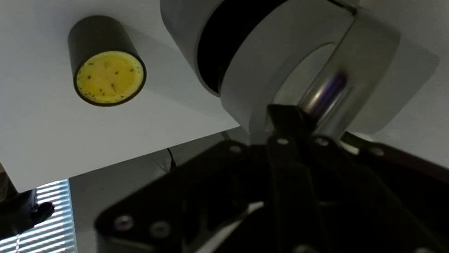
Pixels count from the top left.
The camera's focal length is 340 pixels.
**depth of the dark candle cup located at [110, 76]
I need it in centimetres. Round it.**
44 cm

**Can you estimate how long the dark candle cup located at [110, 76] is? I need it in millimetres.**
131 mm

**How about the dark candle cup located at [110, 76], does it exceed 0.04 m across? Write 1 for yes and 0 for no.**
1

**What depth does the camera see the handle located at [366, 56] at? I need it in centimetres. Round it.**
19 cm

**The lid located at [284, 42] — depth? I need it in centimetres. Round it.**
21 cm

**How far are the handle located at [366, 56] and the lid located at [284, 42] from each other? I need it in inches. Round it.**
2 in

